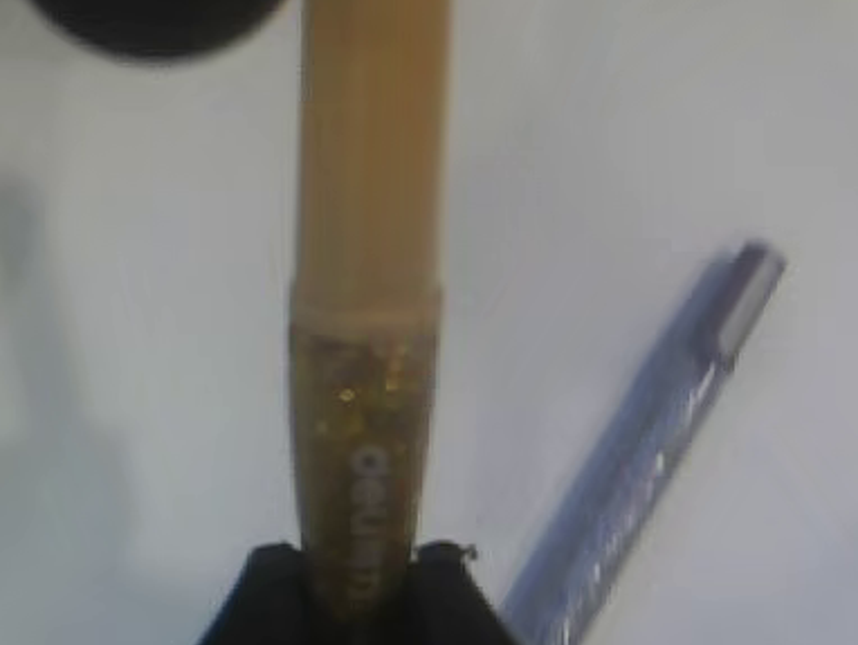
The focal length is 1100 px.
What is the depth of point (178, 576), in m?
0.253
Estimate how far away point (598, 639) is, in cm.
25.5
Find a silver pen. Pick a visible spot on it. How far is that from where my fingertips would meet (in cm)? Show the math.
Where the fingertips would meet: at (354, 626), depth ≈ 12.0 cm
Silver pen: at (553, 601), depth ≈ 25.1 cm
Forward = object depth - fingertip depth = 25.1 - 12.0 = 13.1 cm
Right of the fingertips ≈ 4.8 cm
Down from the fingertips ≈ 2.9 cm
Total distance = sqrt(forward^2 + right^2 + down^2) = sqrt(13.1^2 + 4.8^2 + 2.9^2) = 14.2 cm
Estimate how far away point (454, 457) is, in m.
0.265
